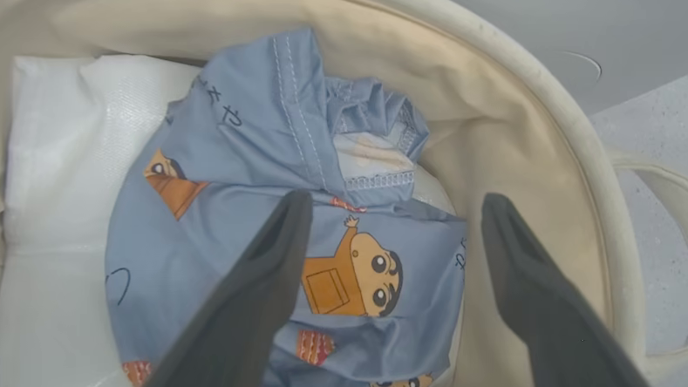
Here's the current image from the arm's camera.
[INFO] far object pixel (460, 269) vs pixel (521, 169): pixel (460, 269)
[INFO] point-to-point distance pixel (391, 182)–pixel (521, 169) (cm): 7.3
[INFO] pixel (76, 123) depth from viewpoint (cm): 27.2
